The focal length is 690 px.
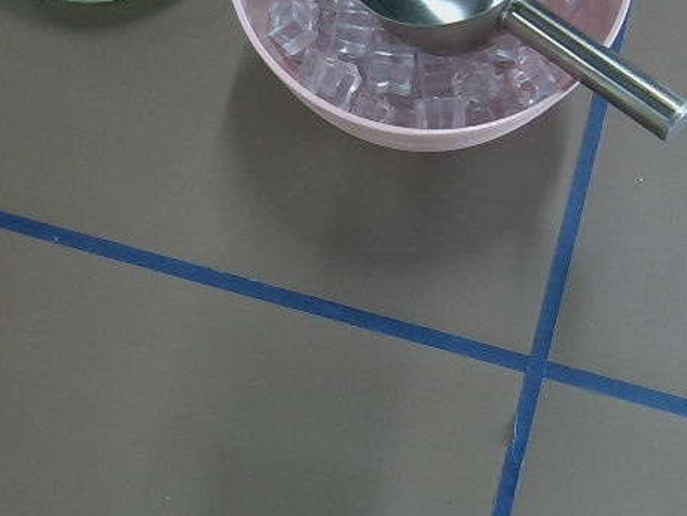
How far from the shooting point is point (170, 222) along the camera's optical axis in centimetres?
41.7

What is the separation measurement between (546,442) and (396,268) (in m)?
0.130

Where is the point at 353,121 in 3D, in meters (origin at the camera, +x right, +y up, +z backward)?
(0.005, 0.063, -0.320)

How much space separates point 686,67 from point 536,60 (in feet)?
0.415

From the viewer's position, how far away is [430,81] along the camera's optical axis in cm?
36.9

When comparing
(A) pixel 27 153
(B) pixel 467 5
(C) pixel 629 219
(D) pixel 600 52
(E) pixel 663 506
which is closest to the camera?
(D) pixel 600 52

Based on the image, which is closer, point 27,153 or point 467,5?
point 467,5

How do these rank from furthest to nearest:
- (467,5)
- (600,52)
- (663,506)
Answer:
(663,506) → (467,5) → (600,52)

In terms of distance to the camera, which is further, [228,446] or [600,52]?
[228,446]

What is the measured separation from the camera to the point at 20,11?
453 millimetres

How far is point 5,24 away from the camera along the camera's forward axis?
0.452 m

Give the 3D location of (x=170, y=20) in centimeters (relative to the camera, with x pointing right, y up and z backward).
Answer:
(-10.9, 15.0, -44.5)

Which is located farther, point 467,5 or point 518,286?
point 518,286

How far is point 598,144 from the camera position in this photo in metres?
0.409

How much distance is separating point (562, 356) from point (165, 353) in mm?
227

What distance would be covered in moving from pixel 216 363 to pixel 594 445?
218 mm

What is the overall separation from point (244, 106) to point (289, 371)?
0.538 feet

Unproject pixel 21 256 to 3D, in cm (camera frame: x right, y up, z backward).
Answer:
(-18.8, 0.1, -41.9)

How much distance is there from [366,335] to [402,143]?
116 millimetres

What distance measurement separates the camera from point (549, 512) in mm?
368

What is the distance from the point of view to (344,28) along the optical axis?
1.242 ft

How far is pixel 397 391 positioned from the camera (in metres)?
0.387

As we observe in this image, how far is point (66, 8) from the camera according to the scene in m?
0.451
